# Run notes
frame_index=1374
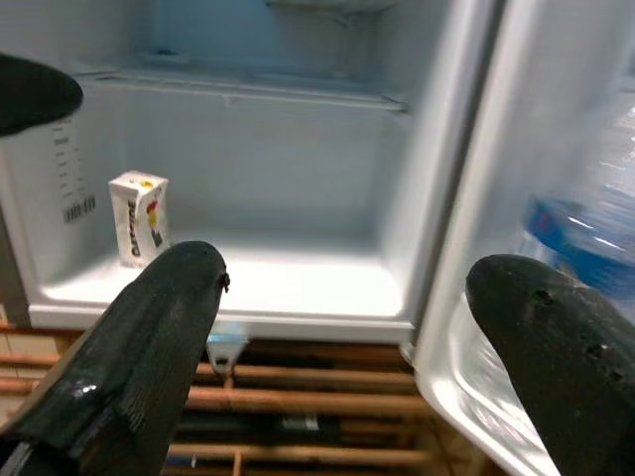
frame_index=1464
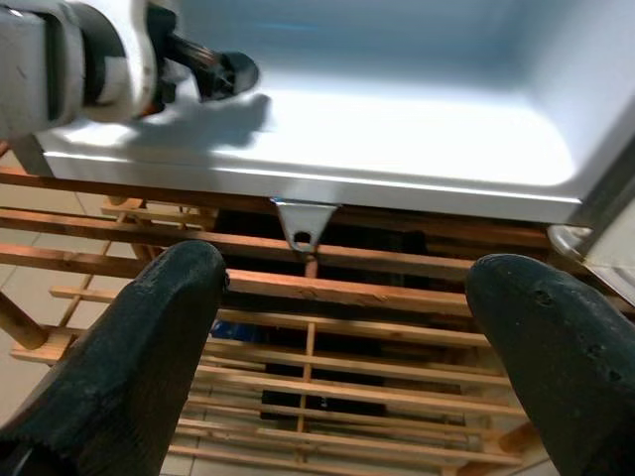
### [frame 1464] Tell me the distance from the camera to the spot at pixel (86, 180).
approx. 0.286 m

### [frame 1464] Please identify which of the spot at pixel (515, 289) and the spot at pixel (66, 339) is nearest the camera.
the spot at pixel (515, 289)

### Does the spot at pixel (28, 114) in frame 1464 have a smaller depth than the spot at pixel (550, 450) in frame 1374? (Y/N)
N

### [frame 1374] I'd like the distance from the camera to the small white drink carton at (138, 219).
approx. 0.399 m

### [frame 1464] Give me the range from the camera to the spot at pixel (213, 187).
approx. 0.275 m

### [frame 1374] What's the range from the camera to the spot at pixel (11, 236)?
approx. 0.350 m

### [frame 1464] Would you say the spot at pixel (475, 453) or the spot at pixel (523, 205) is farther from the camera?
the spot at pixel (475, 453)

